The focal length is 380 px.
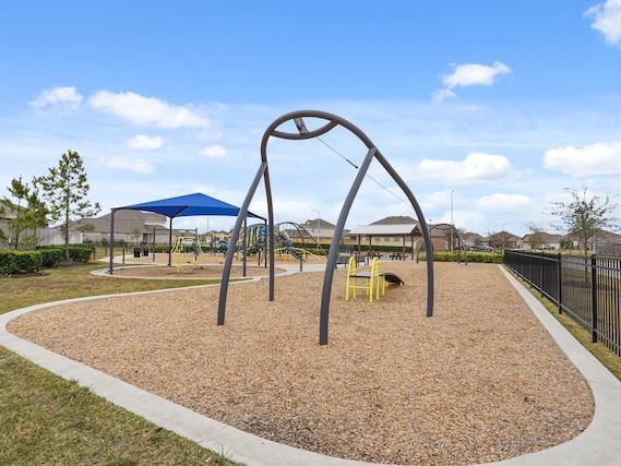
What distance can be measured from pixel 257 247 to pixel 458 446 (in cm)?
2074

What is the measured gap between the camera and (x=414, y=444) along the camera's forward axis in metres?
2.84

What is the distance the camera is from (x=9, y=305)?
8118 millimetres

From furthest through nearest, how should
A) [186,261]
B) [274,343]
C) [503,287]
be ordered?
[186,261] → [503,287] → [274,343]

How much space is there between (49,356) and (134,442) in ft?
9.13

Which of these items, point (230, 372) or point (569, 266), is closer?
point (230, 372)

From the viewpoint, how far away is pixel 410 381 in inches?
160

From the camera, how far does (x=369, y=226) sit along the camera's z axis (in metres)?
46.2

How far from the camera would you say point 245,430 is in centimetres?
301

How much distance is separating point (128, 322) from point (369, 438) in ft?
17.1

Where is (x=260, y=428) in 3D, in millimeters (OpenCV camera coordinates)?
(-401, 1557, 3043)

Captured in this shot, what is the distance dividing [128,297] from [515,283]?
12.3 metres

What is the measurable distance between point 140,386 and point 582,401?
4288mm

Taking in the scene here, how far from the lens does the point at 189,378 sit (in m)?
4.09

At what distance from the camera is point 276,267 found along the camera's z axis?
2015 centimetres

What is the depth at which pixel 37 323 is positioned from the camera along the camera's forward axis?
21.1 ft

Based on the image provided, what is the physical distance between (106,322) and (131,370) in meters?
2.76

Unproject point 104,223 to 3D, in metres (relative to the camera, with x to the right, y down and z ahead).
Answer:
(-39.01, -1.81, 71.87)

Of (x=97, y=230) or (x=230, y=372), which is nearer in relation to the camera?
(x=230, y=372)

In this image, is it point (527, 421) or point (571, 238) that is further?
point (571, 238)

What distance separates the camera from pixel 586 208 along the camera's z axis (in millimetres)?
17842

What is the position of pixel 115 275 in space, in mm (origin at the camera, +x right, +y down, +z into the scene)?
(-7605, 1664, 14798)

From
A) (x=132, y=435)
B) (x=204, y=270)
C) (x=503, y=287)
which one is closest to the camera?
(x=132, y=435)
